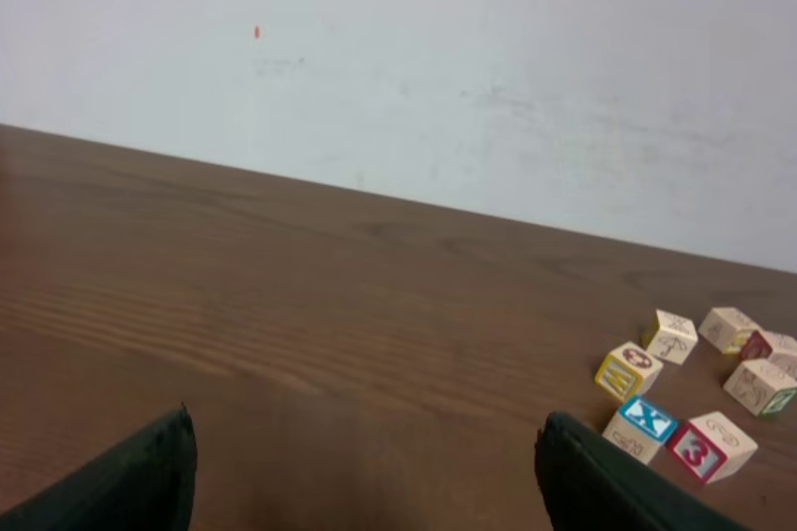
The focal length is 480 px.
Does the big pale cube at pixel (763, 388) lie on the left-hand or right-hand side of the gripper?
right
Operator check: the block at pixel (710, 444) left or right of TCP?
right
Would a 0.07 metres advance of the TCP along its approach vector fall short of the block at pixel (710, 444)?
Yes.
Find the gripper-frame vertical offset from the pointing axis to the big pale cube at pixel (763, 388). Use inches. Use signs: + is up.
-6.6
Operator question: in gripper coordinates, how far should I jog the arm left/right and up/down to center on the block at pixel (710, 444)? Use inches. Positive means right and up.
8.4, -6.2
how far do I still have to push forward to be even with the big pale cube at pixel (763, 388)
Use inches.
8.3
